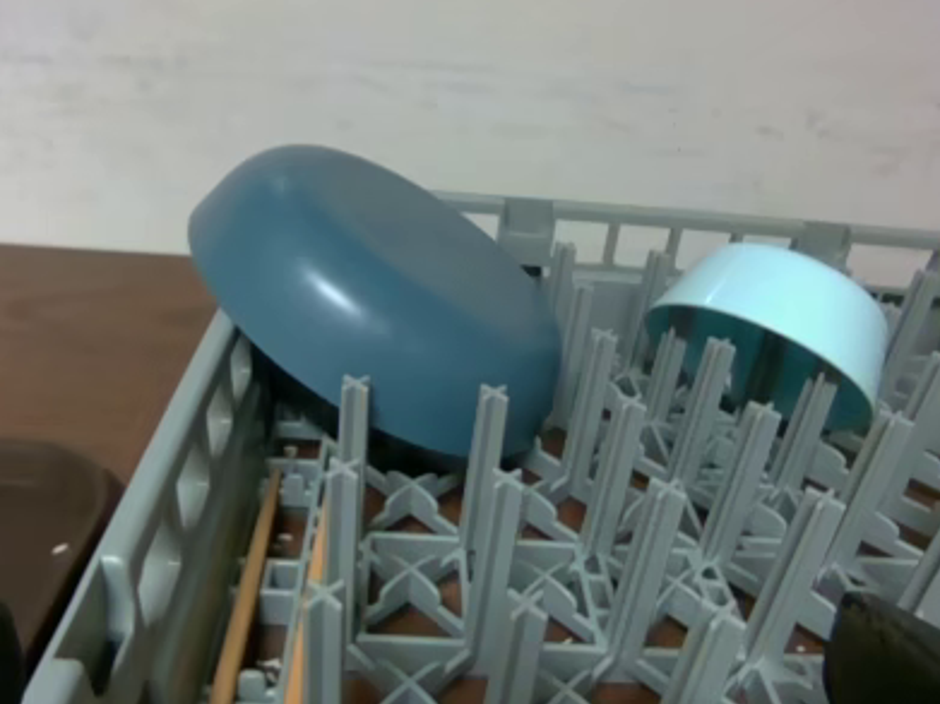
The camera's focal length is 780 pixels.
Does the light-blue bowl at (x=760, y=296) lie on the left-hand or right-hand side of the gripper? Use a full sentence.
Relative to the gripper, the light-blue bowl at (x=760, y=296) is on the right.
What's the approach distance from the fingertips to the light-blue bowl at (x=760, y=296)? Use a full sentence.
In the pointing direction, the distance still to close between the jaws and the light-blue bowl at (x=760, y=296) is 0.263 m.
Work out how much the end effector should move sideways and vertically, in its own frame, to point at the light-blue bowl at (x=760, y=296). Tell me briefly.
Shift 0.147 m right and 0.041 m down.
